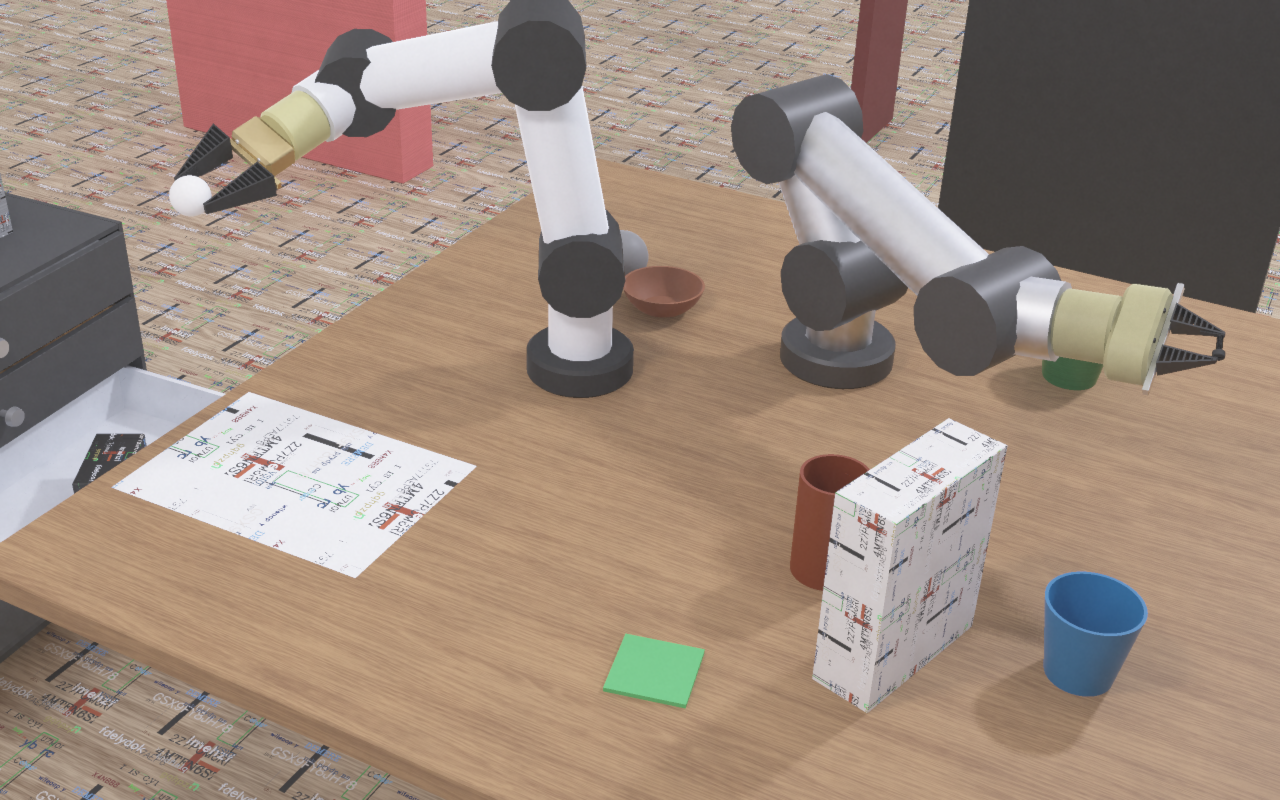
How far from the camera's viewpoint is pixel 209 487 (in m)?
1.463

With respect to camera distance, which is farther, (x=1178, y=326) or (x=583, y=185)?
(x=583, y=185)

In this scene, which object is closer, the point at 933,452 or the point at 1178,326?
the point at 933,452

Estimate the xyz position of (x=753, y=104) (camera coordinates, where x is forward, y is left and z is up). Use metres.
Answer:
(1.604, -0.125, 0.325)

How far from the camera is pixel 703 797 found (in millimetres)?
1135

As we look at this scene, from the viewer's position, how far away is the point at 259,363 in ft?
9.401

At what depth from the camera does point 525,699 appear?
4.005 feet

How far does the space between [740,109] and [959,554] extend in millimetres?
620

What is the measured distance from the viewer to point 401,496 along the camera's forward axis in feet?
4.792

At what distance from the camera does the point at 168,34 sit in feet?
14.923

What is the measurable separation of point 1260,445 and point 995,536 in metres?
0.373

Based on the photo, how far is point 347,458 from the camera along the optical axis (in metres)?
1.515

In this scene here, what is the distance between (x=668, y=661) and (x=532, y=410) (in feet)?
1.416

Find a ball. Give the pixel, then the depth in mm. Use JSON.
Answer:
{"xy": [189, 195], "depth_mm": 1522}

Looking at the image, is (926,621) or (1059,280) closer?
(926,621)

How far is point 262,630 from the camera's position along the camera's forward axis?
1284mm

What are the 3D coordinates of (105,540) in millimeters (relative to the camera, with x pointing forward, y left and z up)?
(1385, 508, -133)

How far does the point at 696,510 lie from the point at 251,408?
1.669ft
